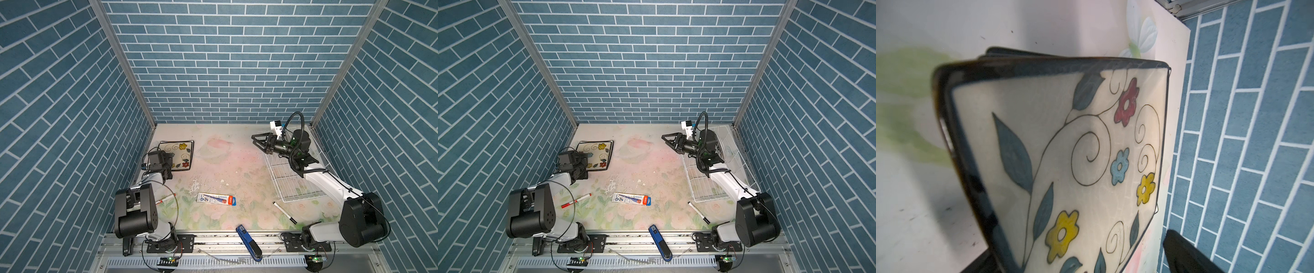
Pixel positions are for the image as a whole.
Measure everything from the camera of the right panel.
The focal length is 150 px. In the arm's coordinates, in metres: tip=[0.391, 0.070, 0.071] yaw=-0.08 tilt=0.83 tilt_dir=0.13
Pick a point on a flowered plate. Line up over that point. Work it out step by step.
Flowered plate: at (1089, 153)
Spot straight below the gripper: (1065, 219)
Offset right in the image: about 0.030 m
Offset up in the image: about 0.037 m
Image right, in the arm's axes = (cos(yaw), sin(yaw)) = (cos(-0.08), sin(-0.08)) = (0.997, -0.080)
Image up, in the arm's axes = (-sin(yaw), cos(yaw)) = (0.080, 0.997)
Move = offset right * image right + offset up * image up = 0.030 * (0.997, -0.080) + 0.037 * (0.080, 0.997) = (0.033, 0.034) m
Target = tip + move = (0.391, 0.070) + (0.033, 0.034) = (0.424, 0.104) m
Length of the move = sqrt(0.033^2 + 0.034^2) = 0.047 m
Already lined up (within 0.02 m)? 0.047 >= 0.02, so no
